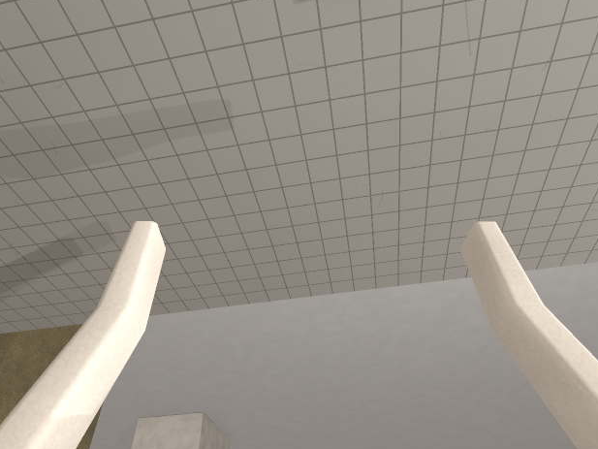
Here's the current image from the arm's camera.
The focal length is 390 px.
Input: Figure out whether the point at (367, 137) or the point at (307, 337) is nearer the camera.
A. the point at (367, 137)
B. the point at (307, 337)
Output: A
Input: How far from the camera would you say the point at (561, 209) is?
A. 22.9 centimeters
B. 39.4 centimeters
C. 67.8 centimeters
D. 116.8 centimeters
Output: A
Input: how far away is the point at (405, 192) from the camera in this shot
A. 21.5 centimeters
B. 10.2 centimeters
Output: A
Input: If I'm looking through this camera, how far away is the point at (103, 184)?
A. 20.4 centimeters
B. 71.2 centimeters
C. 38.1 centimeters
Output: A
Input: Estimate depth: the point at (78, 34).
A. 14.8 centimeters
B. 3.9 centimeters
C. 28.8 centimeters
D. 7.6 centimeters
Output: A
